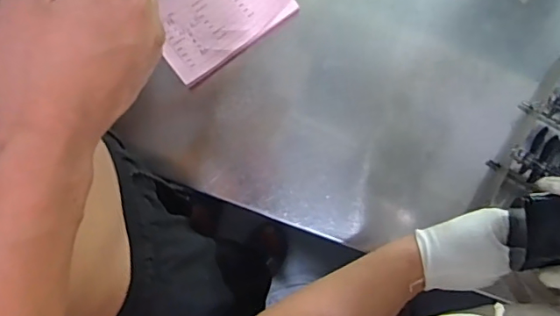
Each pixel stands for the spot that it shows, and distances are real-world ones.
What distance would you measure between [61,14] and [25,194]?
0.094 meters

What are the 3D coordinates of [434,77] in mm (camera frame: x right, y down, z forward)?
(195, -101, 646)

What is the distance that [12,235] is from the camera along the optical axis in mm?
282

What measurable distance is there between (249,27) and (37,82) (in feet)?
1.351

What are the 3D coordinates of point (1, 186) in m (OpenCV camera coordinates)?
(-0.139, 0.014, 0.282)

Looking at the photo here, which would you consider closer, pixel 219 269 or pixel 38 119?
pixel 38 119

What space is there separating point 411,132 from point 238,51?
238 millimetres

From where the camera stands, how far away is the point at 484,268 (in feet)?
1.398

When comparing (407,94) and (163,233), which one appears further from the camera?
(407,94)

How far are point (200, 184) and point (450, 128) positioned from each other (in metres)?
0.316

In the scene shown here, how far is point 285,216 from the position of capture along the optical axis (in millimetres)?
628

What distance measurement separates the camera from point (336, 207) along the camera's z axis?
0.627 metres

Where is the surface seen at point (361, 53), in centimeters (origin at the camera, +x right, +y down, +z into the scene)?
(10.3, -13.0, 65.0)

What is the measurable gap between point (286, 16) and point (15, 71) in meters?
0.433

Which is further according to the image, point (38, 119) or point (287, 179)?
point (287, 179)

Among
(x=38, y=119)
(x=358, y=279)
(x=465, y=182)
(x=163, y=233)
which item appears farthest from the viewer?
(x=465, y=182)

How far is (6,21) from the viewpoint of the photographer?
0.284 m

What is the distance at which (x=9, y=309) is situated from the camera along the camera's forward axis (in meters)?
0.277

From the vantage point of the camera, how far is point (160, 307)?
1.631 ft

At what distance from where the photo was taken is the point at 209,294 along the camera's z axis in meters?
0.592

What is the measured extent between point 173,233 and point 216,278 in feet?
0.341

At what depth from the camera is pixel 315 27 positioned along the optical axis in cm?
66.3

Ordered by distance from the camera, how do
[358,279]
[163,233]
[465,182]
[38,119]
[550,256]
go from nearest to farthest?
[38,119] → [550,256] → [358,279] → [163,233] → [465,182]
